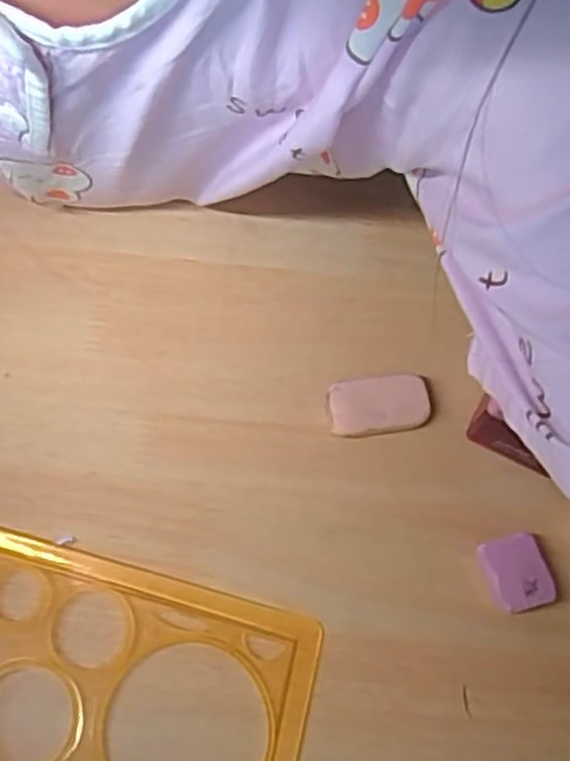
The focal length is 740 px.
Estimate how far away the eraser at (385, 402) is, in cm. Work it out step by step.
Edges: (328, 413), (431, 399)
True size ≈ 4.9 cm
Apparent size = √((431 − 328)² + (413 − 399)²) = 104 px
Distance = focal length × true size ÷ apparent size = 740 × 4.9 ÷ 104 = 34.9 cm
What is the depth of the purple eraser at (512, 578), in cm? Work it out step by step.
Edges: (503, 536), (532, 609)
True size ≈ 3.4 cm
Apparent size = √((532 − 503)² + (609 − 536)²) = 79 px
Distance = focal length × true size ÷ apparent size = 740 × 3.4 ÷ 79 = 31.8 cm
